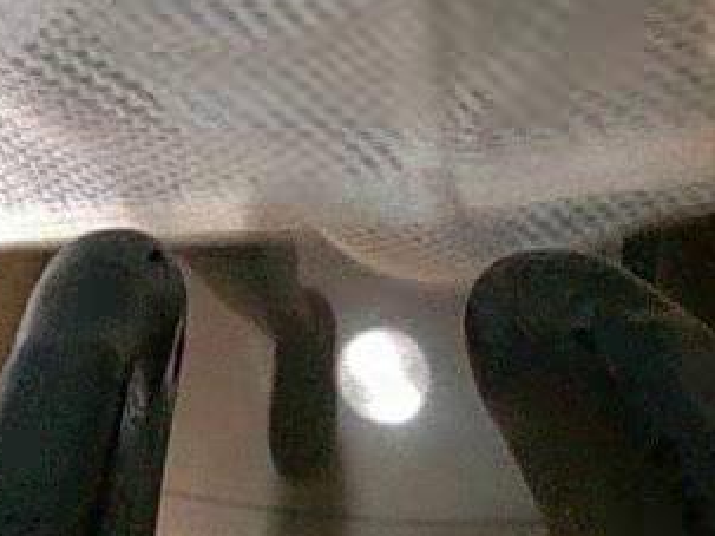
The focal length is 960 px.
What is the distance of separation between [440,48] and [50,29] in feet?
0.165

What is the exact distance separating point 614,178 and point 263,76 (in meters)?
0.049

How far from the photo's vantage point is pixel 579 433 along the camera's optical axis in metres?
0.081

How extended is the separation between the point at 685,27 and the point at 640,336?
0.052 m

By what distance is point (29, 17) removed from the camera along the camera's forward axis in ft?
0.393

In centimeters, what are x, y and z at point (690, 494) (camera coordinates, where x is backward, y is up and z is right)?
(-6.8, -1.5, 2.2)

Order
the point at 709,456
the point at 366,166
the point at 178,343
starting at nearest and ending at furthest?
the point at 709,456, the point at 178,343, the point at 366,166

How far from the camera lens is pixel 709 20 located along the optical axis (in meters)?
0.113

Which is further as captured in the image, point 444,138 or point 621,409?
point 444,138

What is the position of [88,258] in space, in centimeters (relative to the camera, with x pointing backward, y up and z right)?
(-8.7, 0.1, -2.5)

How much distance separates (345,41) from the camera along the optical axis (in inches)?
4.62

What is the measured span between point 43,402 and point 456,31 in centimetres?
7.0

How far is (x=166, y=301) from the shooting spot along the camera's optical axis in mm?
87

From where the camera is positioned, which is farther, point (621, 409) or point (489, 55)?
point (489, 55)

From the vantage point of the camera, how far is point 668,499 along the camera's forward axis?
70 mm

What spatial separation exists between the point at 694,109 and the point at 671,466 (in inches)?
2.63

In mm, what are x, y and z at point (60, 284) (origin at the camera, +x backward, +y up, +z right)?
(-83, -1, -26)

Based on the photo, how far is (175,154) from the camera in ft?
0.456

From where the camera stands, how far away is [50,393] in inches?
2.65

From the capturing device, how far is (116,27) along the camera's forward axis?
120 mm

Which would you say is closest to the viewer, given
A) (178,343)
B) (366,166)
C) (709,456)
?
(709,456)
